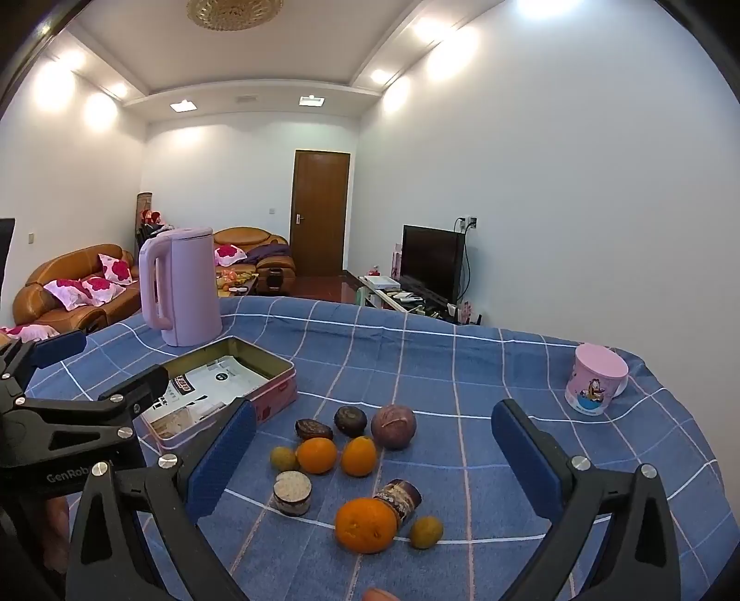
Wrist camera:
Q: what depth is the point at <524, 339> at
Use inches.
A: 18.4 in.
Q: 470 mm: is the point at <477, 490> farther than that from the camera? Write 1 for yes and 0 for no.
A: 0
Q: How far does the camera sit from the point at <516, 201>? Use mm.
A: 1304 mm.
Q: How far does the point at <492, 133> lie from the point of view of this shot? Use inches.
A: 53.6 in.
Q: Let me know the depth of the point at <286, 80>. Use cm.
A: 251.6 cm.
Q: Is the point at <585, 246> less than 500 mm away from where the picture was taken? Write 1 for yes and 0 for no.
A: 0
